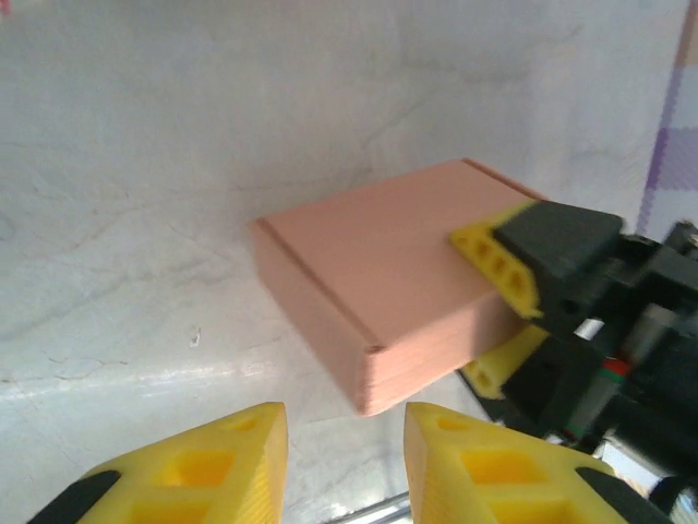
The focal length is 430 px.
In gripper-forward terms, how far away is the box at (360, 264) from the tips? about 0.10 m
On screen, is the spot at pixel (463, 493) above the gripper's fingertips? no
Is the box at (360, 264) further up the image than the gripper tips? yes
